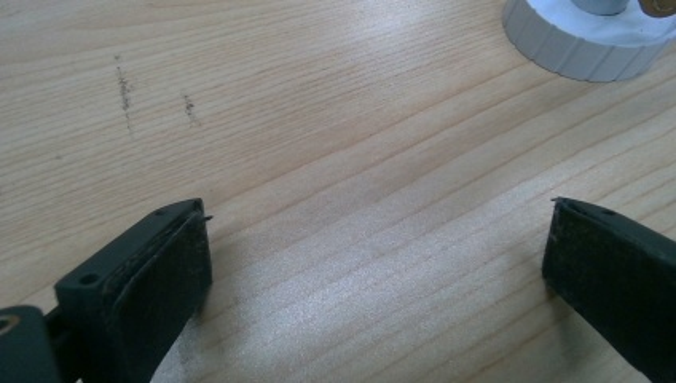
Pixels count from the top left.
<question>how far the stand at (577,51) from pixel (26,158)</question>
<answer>19.1 cm</answer>
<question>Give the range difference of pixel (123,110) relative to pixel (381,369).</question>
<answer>3.7 cm</answer>
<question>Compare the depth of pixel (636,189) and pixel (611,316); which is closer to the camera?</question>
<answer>pixel (611,316)</answer>
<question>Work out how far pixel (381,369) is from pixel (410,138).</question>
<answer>7.1 cm</answer>
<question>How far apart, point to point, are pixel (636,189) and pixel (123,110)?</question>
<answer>17.3 cm</answer>
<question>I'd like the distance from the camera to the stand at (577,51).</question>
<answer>11.9 cm</answer>
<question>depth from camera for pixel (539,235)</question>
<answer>10.0 cm</answer>
